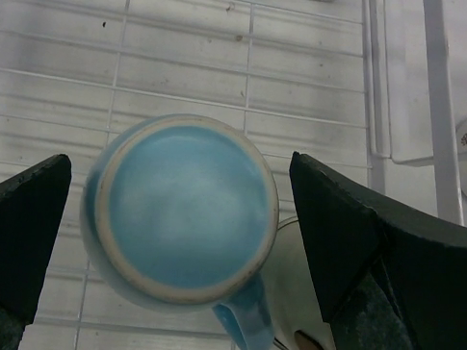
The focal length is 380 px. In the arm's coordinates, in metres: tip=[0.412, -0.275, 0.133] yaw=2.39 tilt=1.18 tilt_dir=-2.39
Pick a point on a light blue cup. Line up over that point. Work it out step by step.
Light blue cup: at (184, 206)
Going straight down, the gripper lands at: (176, 184)
Gap right in the image ≈ -0.001 m
Gap up in the image ≈ -0.012 m
Image right, in the arm's axes = (cos(yaw), sin(yaw)) = (cos(2.39), sin(2.39)) = (-0.731, 0.683)
Image up, in the arm's axes = (-sin(yaw), cos(yaw)) = (-0.683, -0.731)
Move = gap right × image right + gap up × image up = -0.001 × (-0.731, 0.683) + (-0.012) × (-0.683, -0.731) = (0.009, 0.008) m
Target = tip + move = (0.412, -0.275) + (0.009, 0.008) = (0.421, -0.267) m
Distance to move = √(0.009² + 0.008²) = 0.012 m
Lined up already (within 0.02 m)? 0.012 < 0.02, so yes
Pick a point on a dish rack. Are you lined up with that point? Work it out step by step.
Dish rack: at (432, 34)
Going straight down, the gripper lands at: (176, 184)
Gap right in the image ≈ 0.141 m
Gap up in the image ≈ 0.087 m
Image right, in the arm's axes = (cos(yaw), sin(yaw)) = (cos(2.39), sin(2.39)) = (-0.731, 0.683)
Image up, in the arm's axes = (-sin(yaw), cos(yaw)) = (-0.683, -0.731)
Move = gap right × image right + gap up × image up = 0.141 × (-0.731, 0.683) + 0.087 × (-0.683, -0.731) = (-0.162, 0.033) m
Target = tip + move = (0.412, -0.275) + (-0.162, 0.033) = (0.250, -0.242) m
Distance to move = √((-0.162)² + 0.033²) = 0.165 m
Lined up (within 0.02 m)? 0.165 ≥ 0.02, so no
